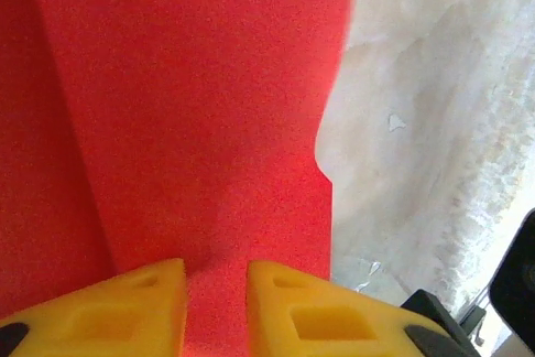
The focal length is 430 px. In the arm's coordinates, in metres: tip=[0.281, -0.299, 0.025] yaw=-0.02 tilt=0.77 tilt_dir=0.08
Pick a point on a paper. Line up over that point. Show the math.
Paper: at (174, 54)
Going straight down, the gripper lands at: (188, 261)
Gap right in the image ≈ -0.003 m
Gap up in the image ≈ 0.049 m
Image right, in the arm's axes = (cos(yaw), sin(yaw)) = (cos(-0.02), sin(-0.02)) = (1.000, -0.020)
Image up, in the arm's axes = (-sin(yaw), cos(yaw)) = (0.020, 1.000)
Move = gap right × image right + gap up × image up = -0.003 × (1.000, -0.020) + 0.049 × (0.020, 1.000) = (-0.002, 0.049) m
New position = tip + move = (0.281, -0.299) + (-0.002, 0.049) = (0.279, -0.250) m
Length of the move = √((-0.002)² + 0.049²) = 0.049 m
Lined up before the move (within 0.02 m)? 0.049 ≥ 0.02, so no
